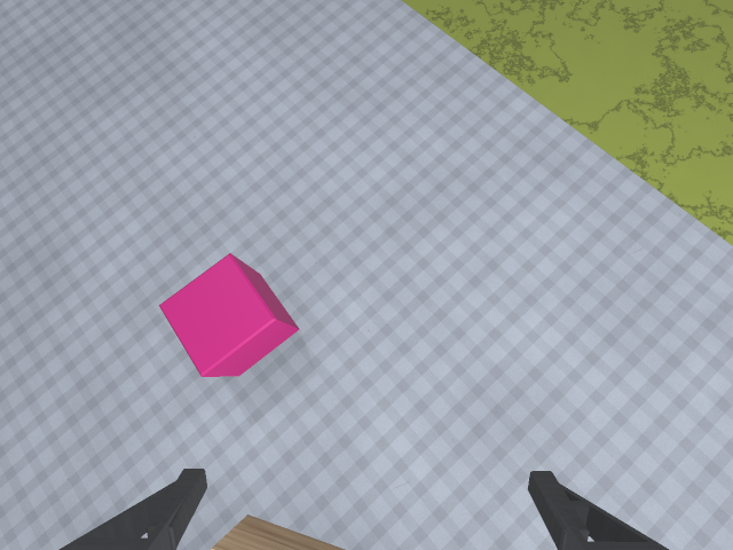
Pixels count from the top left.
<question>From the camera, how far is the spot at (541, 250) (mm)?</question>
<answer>218 millimetres</answer>
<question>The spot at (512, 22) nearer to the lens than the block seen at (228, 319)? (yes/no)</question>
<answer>no</answer>
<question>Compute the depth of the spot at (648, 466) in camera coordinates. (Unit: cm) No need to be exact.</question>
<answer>18 centimetres</answer>
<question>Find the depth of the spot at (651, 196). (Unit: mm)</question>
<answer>220 millimetres</answer>
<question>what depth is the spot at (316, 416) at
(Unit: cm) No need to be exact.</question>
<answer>21 centimetres</answer>
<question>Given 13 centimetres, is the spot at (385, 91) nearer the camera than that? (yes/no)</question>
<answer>no</answer>
